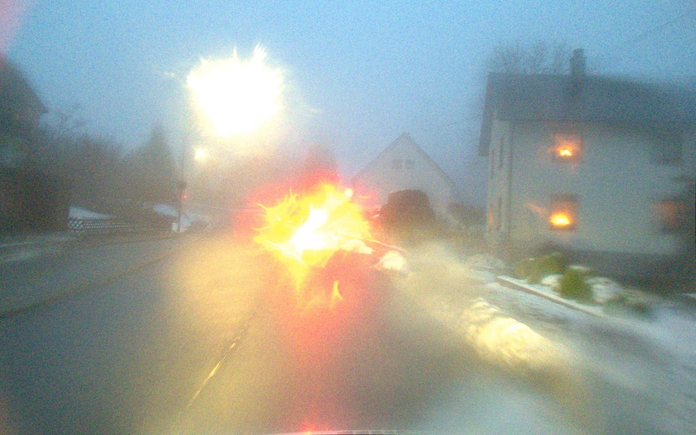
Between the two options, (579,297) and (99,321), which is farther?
(579,297)

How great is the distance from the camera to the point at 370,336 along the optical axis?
7.63 metres

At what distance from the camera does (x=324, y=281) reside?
44.8 feet

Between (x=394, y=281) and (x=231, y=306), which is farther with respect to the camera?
(x=394, y=281)

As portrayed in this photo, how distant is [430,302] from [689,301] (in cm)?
502

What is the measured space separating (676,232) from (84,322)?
22.7m

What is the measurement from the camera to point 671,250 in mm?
23660

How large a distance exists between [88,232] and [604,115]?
70.6ft

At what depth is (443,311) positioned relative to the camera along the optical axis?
933cm

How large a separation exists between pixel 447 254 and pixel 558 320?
9.67 meters

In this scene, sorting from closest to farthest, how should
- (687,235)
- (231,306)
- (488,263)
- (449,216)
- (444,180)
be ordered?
(231,306), (488,263), (687,235), (449,216), (444,180)

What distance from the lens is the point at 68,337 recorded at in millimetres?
7000

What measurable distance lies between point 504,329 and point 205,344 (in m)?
3.48

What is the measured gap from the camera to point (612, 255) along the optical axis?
78.8 ft

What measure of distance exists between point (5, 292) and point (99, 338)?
15.2ft

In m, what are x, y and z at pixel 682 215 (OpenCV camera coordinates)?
(12.88, 0.04, 22.94)

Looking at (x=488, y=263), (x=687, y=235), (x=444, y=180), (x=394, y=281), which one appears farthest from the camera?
(x=444, y=180)

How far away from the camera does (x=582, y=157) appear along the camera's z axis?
79.2 feet

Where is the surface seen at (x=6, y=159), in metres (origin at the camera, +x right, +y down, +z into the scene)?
(-9.67, -1.44, 16.29)

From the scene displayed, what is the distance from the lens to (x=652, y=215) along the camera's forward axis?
2413 cm

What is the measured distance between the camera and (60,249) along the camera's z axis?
727 inches

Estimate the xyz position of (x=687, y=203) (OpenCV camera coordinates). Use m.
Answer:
(12.97, -0.37, 22.76)

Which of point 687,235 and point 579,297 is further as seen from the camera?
point 687,235
